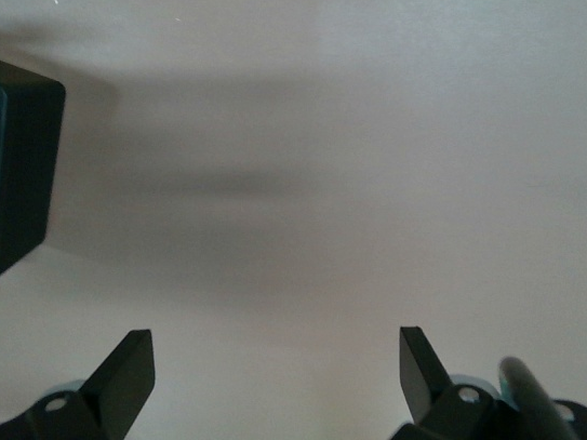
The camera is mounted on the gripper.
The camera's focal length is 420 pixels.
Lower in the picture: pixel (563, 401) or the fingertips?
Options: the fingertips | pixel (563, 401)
pixel (563, 401)
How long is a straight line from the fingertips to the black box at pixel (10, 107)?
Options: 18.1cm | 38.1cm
38.1cm
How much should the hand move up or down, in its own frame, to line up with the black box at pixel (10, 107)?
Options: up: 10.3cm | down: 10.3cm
up: 10.3cm
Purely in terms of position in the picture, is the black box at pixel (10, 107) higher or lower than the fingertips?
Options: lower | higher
higher
